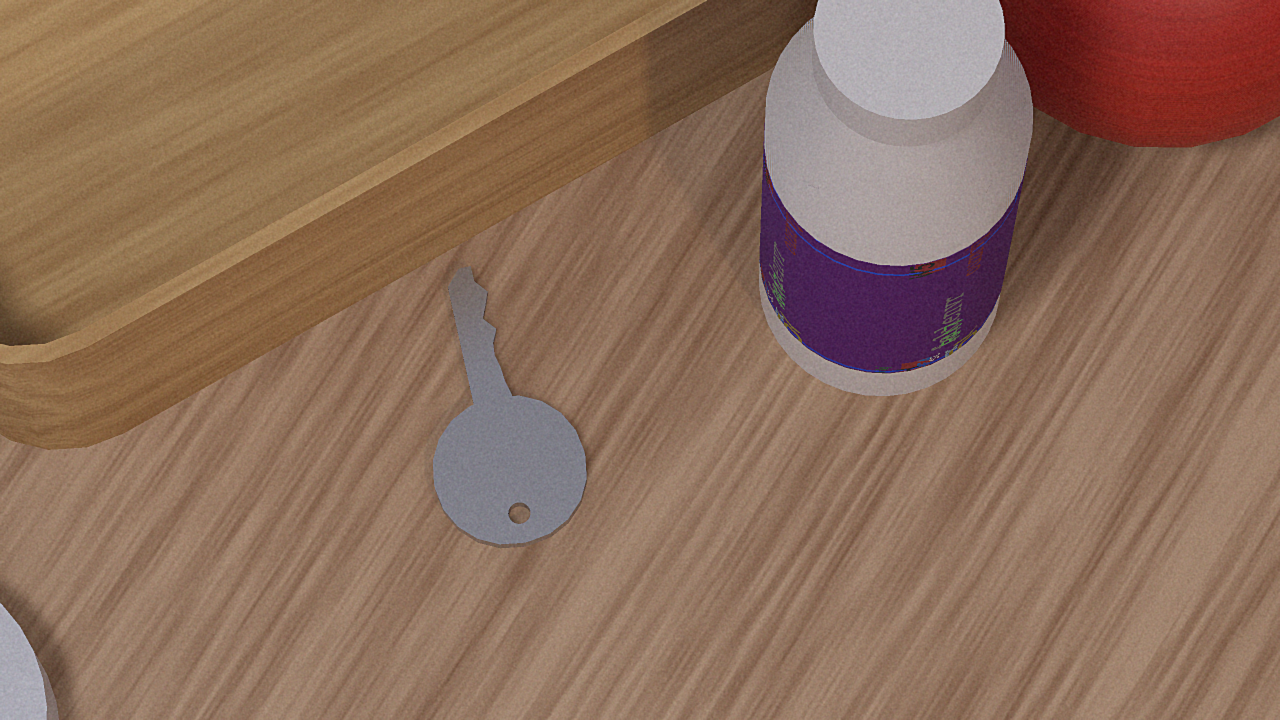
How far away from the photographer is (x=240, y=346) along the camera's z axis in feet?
2.908

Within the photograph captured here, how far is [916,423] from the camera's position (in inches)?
35.15

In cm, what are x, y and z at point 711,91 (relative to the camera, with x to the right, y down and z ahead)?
(1.3, -4.9, 90.5)

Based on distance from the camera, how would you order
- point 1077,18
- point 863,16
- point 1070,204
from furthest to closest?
point 1070,204 > point 1077,18 > point 863,16

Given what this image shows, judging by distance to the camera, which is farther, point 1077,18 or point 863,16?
point 1077,18

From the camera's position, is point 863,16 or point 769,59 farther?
point 769,59

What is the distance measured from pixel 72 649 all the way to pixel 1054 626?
17.6 centimetres

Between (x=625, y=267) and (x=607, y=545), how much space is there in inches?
2.07

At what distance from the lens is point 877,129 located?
77.7 cm

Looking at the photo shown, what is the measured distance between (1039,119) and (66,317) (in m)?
0.182

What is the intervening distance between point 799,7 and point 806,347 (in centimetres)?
6.3

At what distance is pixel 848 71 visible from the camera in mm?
772

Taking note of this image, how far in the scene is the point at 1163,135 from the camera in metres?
0.869

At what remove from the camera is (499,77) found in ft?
2.983

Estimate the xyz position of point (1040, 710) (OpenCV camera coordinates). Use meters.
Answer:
(0.071, 0.062, 0.878)

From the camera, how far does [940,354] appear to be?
2.877ft

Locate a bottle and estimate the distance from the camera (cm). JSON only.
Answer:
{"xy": [891, 189], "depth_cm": 79.5}

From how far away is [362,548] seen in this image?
887mm
